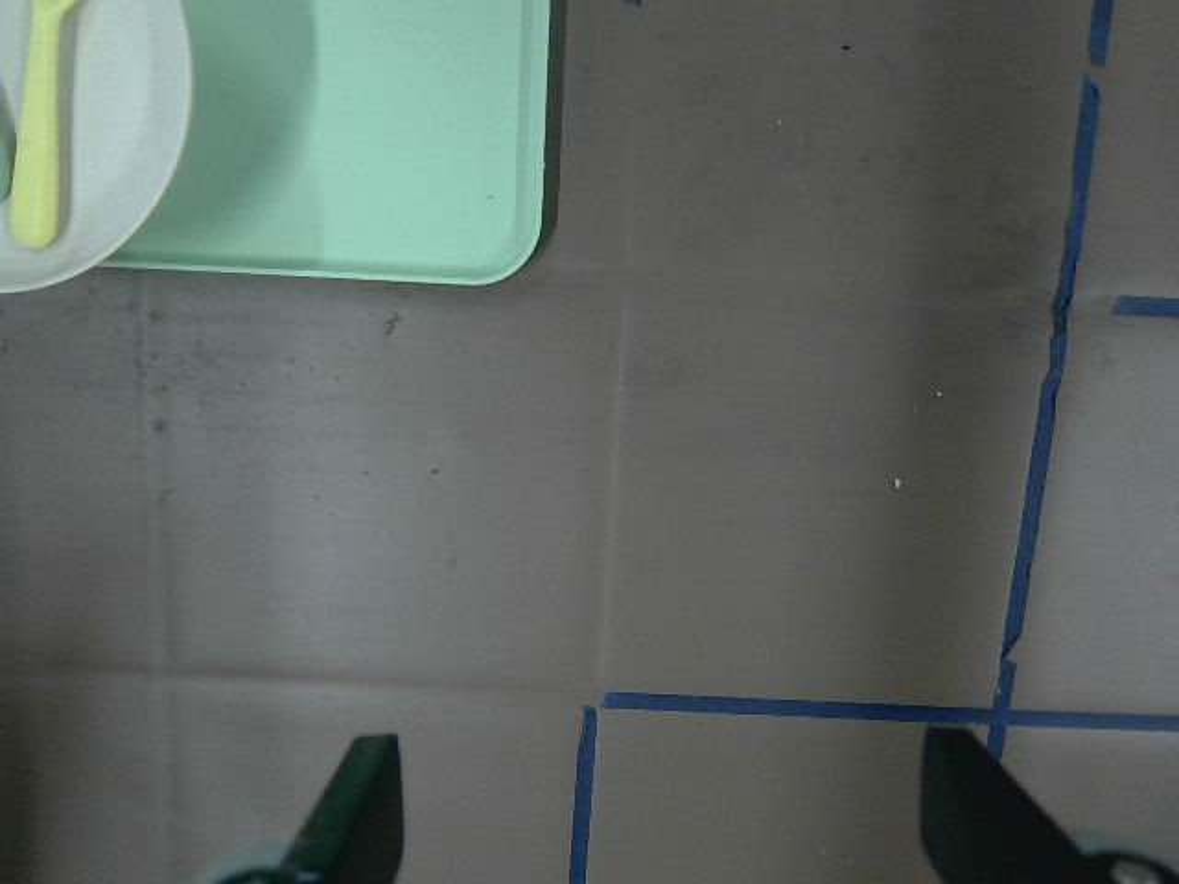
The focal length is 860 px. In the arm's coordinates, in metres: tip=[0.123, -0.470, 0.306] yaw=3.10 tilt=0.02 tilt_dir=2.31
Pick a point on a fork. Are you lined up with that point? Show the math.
Fork: at (34, 216)
Spot straight below the gripper: (612, 485)
Error right in the picture ≈ -0.285 m
Error up in the picture ≈ 0.146 m
Picture right, in the arm's axes = (cos(yaw), sin(yaw)) = (cos(3.10), sin(3.10)) = (-0.999, 0.042)
Picture up, in the arm's axes = (-sin(yaw), cos(yaw)) = (-0.042, -0.999)
Move = error right · picture right + error up · picture up = -0.285 · (-0.999, 0.042) + 0.146 · (-0.042, -0.999) = (0.279, -0.158) m
Target = tip + move = (0.123, -0.470) + (0.279, -0.158) = (0.402, -0.628) m
Length of the move = √(0.279² + (-0.158)²) = 0.321 m
Lined up (within 0.02 m)? 0.321 ≥ 0.02, so no
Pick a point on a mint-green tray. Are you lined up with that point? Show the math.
Mint-green tray: at (365, 139)
Spot straight below the gripper: (612, 485)
Error right in the picture ≈ -0.121 m
Error up in the picture ≈ 0.181 m
Picture right, in the arm's axes = (cos(yaw), sin(yaw)) = (cos(3.10), sin(3.10)) = (-0.999, 0.042)
Picture up, in the arm's axes = (-sin(yaw), cos(yaw)) = (-0.042, -0.999)
Move = error right · picture right + error up · picture up = -0.121 · (-0.999, 0.042) + 0.181 · (-0.042, -0.999) = (0.113, -0.186) m
Target = tip + move = (0.123, -0.470) + (0.113, -0.186) = (0.236, -0.656) m
Length of the move = √(0.113² + (-0.186)²) = 0.218 m
Lined up (within 0.02 m)? 0.218 ≥ 0.02, so no
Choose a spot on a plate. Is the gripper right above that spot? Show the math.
Plate: at (124, 46)
Spot straight below the gripper: (612, 485)
Error right in the picture ≈ -0.238 m
Error up in the picture ≈ 0.228 m
Picture right, in the arm's axes = (cos(yaw), sin(yaw)) = (cos(3.10), sin(3.10)) = (-0.999, 0.042)
Picture up, in the arm's axes = (-sin(yaw), cos(yaw)) = (-0.042, -0.999)
Move = error right · picture right + error up · picture up = -0.238 · (-0.999, 0.042) + 0.228 · (-0.042, -0.999) = (0.228, -0.238) m
Target = tip + move = (0.123, -0.470) + (0.228, -0.238) = (0.351, -0.708) m
Length of the move = √(0.228² + (-0.238)²) = 0.330 m
Lined up (within 0.02 m)? 0.330 ≥ 0.02, so no
